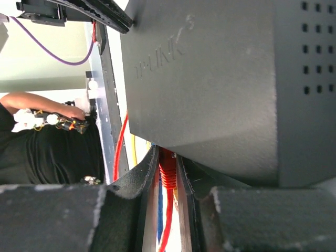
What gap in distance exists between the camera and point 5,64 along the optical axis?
5.012 feet

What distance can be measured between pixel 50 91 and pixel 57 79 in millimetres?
148

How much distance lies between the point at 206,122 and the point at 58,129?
3.617 feet

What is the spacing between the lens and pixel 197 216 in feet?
0.16

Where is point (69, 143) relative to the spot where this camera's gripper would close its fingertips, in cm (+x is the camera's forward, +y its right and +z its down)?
(85.1, -49.0, 5.9)

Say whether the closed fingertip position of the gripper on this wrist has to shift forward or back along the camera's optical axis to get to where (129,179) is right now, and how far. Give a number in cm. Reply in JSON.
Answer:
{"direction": "back", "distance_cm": 6.4}

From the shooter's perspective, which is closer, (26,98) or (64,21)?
(64,21)

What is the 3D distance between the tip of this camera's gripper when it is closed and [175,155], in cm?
2.0

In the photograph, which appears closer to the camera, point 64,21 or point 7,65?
point 64,21

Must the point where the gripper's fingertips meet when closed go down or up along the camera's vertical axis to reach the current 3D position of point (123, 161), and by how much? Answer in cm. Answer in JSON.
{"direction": "down", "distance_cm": 5.1}

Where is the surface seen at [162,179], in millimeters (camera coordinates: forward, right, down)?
(138, -6, 35)

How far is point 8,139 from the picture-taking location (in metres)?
0.90

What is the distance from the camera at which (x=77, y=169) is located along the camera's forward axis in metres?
0.93

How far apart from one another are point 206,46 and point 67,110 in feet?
3.78

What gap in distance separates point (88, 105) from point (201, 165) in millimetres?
1115

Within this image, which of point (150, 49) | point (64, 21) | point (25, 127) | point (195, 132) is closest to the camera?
point (195, 132)

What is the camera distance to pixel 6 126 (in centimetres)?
93.2

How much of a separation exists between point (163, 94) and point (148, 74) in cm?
2.5

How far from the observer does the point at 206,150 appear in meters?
0.09

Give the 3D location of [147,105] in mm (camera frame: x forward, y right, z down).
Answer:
(141, -16, -15)

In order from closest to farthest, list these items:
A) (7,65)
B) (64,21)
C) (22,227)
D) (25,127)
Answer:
(22,227)
(64,21)
(25,127)
(7,65)

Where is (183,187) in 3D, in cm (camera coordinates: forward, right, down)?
(8.1, 0.5, 2.4)

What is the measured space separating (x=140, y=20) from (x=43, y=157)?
0.96 metres

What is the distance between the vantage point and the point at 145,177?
0.09m

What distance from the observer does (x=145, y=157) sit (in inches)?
4.59

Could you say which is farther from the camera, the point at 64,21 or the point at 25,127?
the point at 25,127

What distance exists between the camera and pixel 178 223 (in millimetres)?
185
